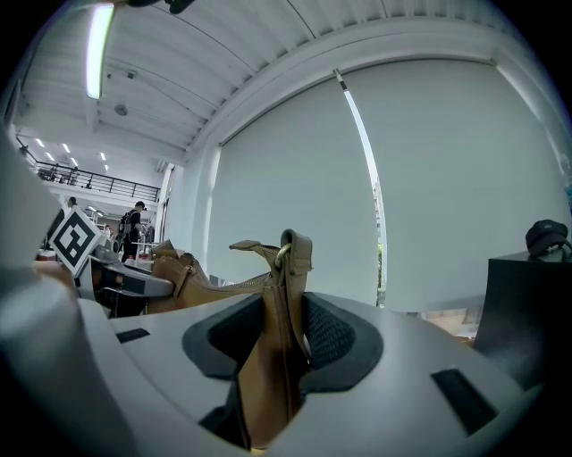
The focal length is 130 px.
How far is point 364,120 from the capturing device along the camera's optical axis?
2.189ft

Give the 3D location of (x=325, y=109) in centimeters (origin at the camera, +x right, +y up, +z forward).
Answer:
(29.5, 89.0, 83.1)

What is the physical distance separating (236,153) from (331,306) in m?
1.729

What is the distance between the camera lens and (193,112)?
52.57 inches

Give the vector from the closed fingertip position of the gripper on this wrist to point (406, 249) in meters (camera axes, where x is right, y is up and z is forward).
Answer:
(0.561, -0.061, 0.400)

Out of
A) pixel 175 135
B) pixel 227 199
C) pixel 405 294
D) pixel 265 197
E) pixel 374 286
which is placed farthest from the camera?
pixel 175 135

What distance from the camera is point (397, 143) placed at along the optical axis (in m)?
0.557

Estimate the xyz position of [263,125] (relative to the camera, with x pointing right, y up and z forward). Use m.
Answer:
(-0.252, 1.043, 1.217)

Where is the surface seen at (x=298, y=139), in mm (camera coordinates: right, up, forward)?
(83, 660, 942)

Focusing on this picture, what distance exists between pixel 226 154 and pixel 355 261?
182.3 centimetres

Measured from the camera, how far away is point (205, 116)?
145.2 cm

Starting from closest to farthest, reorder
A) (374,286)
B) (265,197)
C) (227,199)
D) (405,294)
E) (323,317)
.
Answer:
(323,317), (405,294), (374,286), (265,197), (227,199)

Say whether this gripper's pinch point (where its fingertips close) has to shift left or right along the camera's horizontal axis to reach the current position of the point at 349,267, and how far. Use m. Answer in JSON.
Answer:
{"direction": "right", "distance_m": 0.340}

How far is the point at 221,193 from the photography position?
1.465 m

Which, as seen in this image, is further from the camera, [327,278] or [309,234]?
[309,234]

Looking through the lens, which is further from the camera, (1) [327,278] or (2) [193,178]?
(2) [193,178]

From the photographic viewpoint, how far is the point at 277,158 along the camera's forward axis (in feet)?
3.400

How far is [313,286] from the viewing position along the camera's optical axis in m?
0.764

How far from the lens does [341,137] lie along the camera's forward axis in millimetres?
751

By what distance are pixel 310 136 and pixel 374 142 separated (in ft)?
1.492

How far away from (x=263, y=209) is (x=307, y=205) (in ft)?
1.258

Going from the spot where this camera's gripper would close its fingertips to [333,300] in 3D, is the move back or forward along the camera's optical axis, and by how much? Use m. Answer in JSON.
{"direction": "back", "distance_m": 0.021}

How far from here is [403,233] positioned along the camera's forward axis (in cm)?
52.3

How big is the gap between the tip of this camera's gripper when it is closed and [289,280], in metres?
0.026

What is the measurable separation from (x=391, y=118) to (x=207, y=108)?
82.31 inches

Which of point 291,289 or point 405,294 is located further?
point 405,294

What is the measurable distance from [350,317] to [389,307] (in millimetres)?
723
